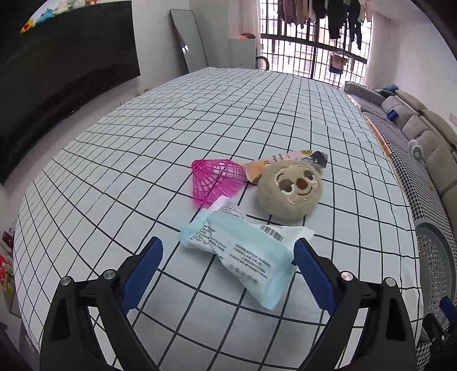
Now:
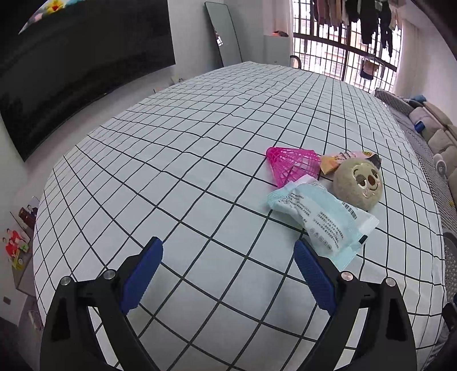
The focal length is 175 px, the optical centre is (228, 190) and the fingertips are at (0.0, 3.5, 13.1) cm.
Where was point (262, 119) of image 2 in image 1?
[201, 128]
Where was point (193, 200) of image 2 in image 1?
[124, 219]
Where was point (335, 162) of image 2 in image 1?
[263, 167]
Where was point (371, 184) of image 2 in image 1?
[301, 188]
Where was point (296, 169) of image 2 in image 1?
[222, 179]
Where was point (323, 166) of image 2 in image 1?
[250, 173]
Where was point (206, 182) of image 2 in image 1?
[135, 201]
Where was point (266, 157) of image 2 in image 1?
[192, 170]
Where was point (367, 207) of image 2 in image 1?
[297, 214]
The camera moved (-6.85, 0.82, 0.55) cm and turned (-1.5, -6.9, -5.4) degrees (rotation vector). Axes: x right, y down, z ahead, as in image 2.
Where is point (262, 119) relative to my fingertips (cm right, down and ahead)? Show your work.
In image 1: (201, 128)
Lens distortion: too large to triangulate
Depth ≈ 31.6 cm
Right of the camera ≈ 6.6 cm
Down from the camera ≈ -13.9 cm
Offset = (right, down, depth) - fingertips = (6.6, -13.9, 31.6) - (0.0, 3.5, 13.1) = (6.6, -17.4, 18.5) cm
If I closed now, would that point be between the fingertips? no
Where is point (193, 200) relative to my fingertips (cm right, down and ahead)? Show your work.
In image 1: (124, 219)
Lens distortion: too large to triangulate
Depth ≈ 19.6 cm
Right of the camera = (x - centre x) * depth / focal length = (193 - 228) * 19.6 / 175 = -3.9 cm
Down from the camera = (y - centre y) * depth / focal length = (200 - 190) * 19.6 / 175 = 1.1 cm
Offset = (right, down, depth) - fingertips = (-3.9, 1.1, 19.6) - (0.0, 3.5, 13.1) = (-3.9, -2.4, 6.5) cm
If I closed now, would that point be between the fingertips? no
